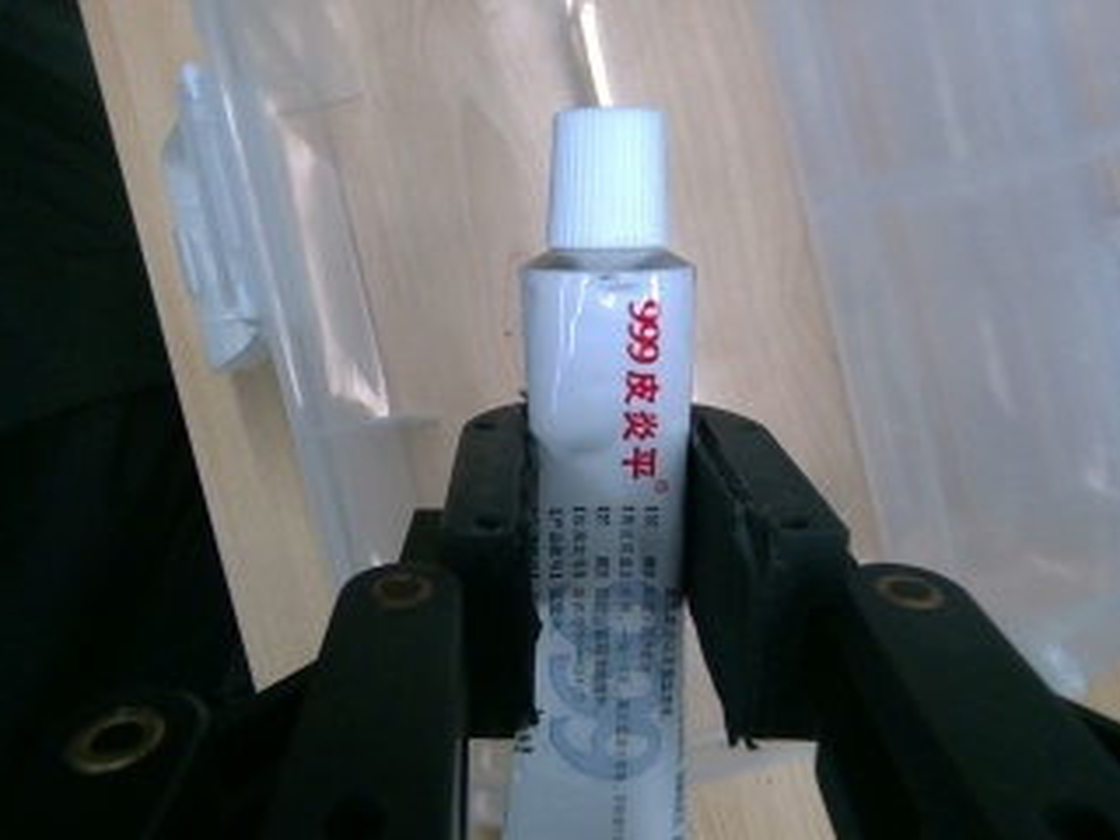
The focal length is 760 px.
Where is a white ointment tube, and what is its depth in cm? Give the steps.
Pixel: (607, 288)
Edges: (539, 473), (682, 475)
Apparent size = sqrt((682 - 539)**2 + (475 - 473)**2) = 143 px
Actual size ~ 1.8 cm
Depth = focal length * actual size / apparent size = 760 * 1.8 / 143 = 9.6 cm
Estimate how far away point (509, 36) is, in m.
0.27
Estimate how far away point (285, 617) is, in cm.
27.6
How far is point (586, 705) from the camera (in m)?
0.10
